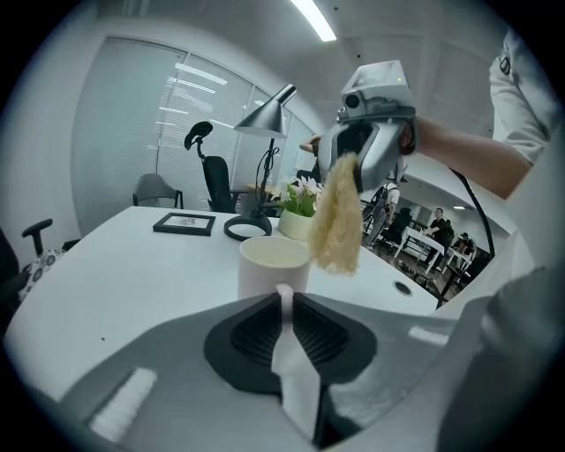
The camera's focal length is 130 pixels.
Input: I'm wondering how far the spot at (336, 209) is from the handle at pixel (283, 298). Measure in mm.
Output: 84
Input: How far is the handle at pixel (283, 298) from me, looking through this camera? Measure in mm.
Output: 104
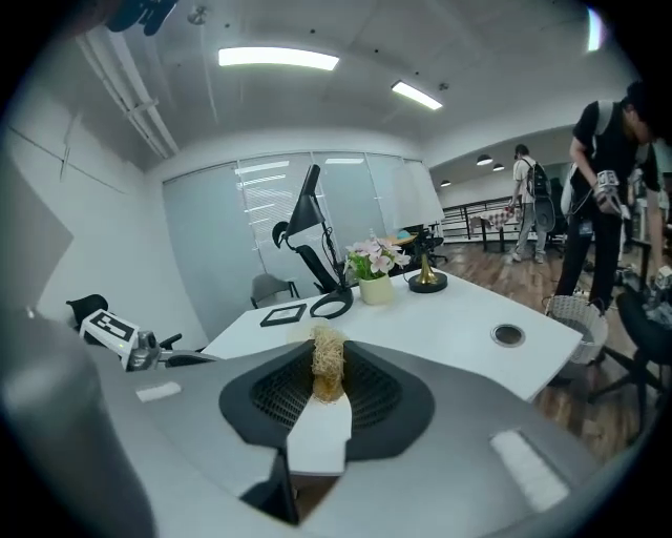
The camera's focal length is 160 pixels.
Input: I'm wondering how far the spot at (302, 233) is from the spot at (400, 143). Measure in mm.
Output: 3117
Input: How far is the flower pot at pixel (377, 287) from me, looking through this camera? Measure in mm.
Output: 469
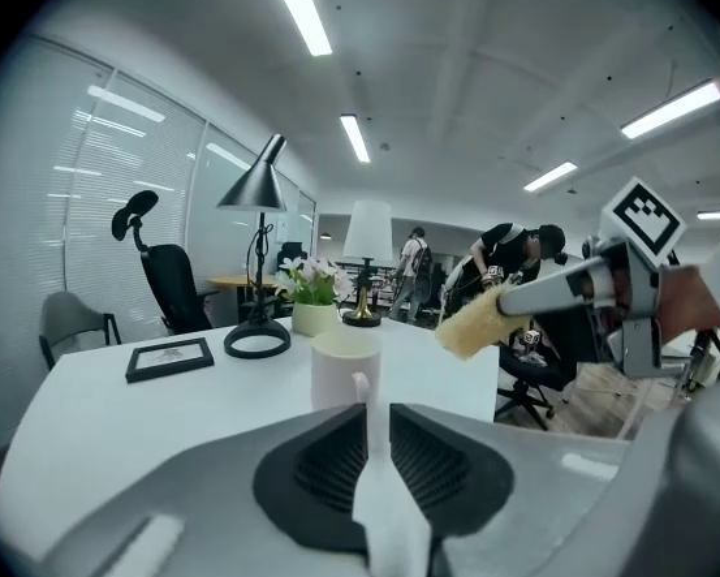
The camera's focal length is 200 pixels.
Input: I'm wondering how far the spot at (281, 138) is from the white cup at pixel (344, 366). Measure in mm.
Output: 589
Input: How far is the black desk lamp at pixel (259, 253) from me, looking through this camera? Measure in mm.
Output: 468
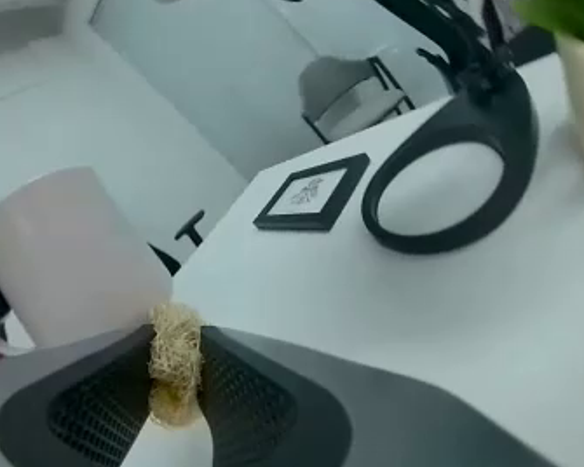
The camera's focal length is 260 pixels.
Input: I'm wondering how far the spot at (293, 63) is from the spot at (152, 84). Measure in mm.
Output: 1173
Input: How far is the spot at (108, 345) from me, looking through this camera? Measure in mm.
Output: 75
